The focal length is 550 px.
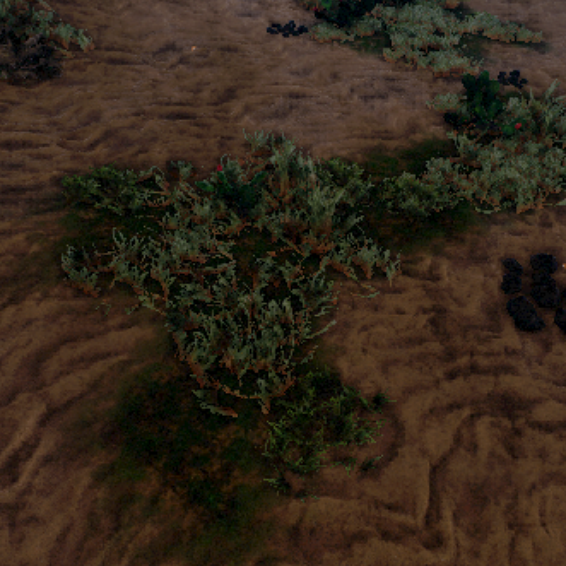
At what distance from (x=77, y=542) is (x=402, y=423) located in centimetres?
164

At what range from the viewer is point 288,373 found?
10.1 feet

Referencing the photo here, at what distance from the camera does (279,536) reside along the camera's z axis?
8.01ft

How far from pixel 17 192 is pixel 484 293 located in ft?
11.6

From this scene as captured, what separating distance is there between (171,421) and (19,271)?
5.32 ft

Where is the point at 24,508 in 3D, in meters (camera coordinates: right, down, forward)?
(-1.11, 1.01, 2.57)

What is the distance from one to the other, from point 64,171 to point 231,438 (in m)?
2.95

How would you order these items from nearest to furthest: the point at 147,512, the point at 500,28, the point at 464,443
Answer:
the point at 147,512
the point at 464,443
the point at 500,28

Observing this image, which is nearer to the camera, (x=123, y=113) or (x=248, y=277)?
(x=248, y=277)

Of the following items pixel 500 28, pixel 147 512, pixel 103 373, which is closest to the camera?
pixel 147 512

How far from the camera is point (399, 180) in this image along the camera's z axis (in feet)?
15.9

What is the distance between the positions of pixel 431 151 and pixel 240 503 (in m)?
4.09

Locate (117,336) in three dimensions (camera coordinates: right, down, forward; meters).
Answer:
(-0.93, 0.33, 3.39)

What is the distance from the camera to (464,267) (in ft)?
13.2

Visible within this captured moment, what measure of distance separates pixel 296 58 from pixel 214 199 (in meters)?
3.42

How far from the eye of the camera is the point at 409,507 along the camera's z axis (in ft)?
8.27

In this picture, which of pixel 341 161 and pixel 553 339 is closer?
pixel 553 339

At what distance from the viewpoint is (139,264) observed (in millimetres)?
3914

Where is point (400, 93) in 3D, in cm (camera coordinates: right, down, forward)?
(144, -223, 654)

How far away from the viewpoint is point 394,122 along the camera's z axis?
5878 mm

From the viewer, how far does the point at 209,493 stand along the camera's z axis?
2.59m

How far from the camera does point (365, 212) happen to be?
4.52 meters

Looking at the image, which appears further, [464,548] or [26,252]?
[26,252]
